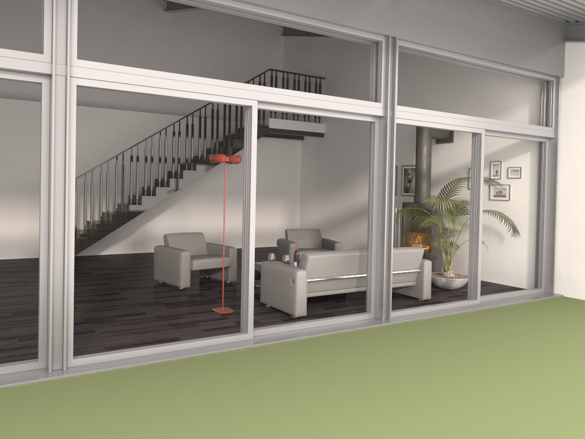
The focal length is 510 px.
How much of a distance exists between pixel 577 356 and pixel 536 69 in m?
3.96

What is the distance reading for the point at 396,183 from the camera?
32.6ft

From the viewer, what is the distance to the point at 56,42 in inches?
147

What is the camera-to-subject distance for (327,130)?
11.9 metres

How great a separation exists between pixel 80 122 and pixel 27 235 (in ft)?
7.93

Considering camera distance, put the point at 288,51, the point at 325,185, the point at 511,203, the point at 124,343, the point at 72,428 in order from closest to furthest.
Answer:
the point at 72,428 → the point at 124,343 → the point at 511,203 → the point at 325,185 → the point at 288,51

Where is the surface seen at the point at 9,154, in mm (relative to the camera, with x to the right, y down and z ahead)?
(-5294, -848, 9488)

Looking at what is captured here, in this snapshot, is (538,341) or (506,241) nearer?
(538,341)

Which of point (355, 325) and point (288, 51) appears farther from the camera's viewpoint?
point (288, 51)

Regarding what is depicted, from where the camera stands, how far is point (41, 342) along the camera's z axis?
3.81 meters

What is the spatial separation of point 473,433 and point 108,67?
11.8ft

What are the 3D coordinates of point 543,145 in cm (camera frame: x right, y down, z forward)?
(357, -78, 722)

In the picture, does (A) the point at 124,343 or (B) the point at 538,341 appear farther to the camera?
(B) the point at 538,341

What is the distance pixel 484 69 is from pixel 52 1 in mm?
5104

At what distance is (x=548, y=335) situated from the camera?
16.7 feet

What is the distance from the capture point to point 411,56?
964cm

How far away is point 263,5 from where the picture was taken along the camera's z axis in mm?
4588

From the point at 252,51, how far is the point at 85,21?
4088 mm

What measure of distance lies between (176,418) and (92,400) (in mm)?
640

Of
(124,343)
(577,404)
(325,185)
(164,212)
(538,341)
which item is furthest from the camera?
(325,185)

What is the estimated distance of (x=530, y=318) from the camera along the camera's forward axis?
5.77 m

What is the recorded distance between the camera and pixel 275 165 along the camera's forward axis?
12519 millimetres

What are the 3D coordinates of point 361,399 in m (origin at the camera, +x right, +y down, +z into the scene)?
(0.47, 1.35, 3.43)
